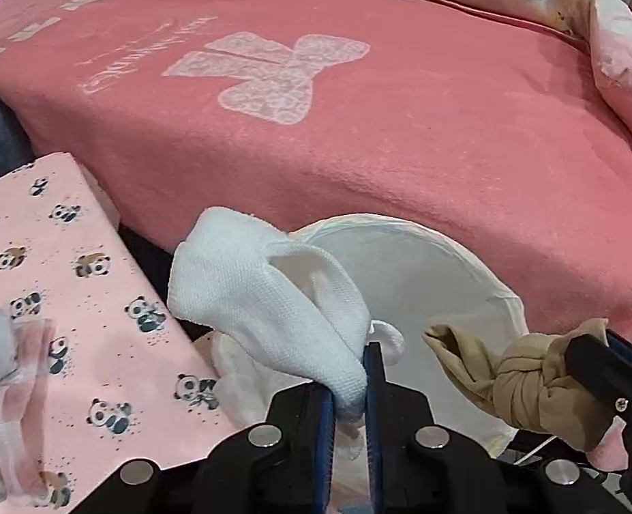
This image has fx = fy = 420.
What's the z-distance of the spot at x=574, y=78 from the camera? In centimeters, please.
60 cm

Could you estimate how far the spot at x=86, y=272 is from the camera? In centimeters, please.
33 cm

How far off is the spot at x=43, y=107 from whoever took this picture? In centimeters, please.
50 cm

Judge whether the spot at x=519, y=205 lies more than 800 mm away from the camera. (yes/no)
No

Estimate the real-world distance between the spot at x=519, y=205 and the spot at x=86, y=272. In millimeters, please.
413 mm

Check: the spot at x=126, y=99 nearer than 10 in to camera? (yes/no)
No

